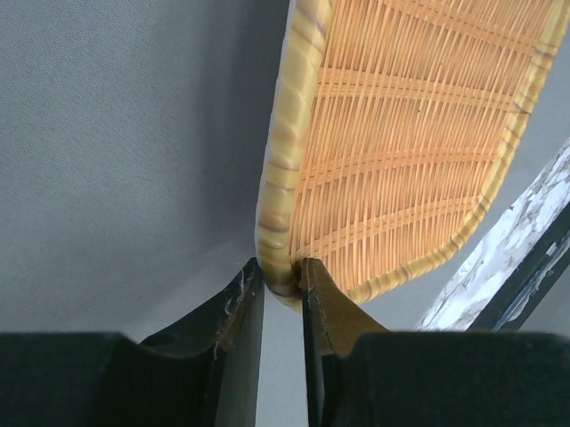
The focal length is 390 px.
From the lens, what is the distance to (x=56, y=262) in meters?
0.14

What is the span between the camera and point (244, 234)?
0.17 meters

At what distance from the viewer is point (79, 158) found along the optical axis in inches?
5.03

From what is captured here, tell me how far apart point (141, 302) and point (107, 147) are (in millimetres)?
67

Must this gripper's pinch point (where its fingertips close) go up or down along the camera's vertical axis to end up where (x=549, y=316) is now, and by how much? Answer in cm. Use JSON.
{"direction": "down", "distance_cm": 12.2}

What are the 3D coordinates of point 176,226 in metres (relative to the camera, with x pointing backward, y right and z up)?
(-0.155, -0.043, -0.005)

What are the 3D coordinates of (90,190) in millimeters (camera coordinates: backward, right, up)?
(-133, -65, 8)

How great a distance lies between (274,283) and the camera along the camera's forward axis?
136mm

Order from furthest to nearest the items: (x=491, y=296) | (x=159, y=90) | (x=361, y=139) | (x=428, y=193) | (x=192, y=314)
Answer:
(x=491, y=296), (x=428, y=193), (x=361, y=139), (x=159, y=90), (x=192, y=314)

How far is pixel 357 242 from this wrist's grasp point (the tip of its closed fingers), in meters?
0.05

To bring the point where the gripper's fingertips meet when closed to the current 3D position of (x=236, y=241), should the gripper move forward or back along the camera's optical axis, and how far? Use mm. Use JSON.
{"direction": "forward", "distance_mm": 25}

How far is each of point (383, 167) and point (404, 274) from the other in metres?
0.07

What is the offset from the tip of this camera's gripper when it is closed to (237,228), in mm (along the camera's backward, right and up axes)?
(-22, -21, 14)

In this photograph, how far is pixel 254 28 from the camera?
14.0 centimetres

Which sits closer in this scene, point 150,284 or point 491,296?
point 150,284

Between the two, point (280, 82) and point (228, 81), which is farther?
point (228, 81)

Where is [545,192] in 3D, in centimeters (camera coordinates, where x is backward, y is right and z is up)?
(-34.8, 24.5, 2.0)

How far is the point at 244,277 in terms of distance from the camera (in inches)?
4.74

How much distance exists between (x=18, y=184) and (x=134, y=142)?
3.7 centimetres

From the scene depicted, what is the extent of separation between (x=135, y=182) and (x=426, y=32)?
0.434ft

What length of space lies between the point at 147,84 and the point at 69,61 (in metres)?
0.02

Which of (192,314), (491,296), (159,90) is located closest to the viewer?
(192,314)

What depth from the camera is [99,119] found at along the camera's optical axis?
127mm

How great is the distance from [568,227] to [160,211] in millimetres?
454

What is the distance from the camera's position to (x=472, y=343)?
1.30 inches

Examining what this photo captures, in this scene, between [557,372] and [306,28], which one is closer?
[557,372]

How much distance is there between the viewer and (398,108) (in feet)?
0.55
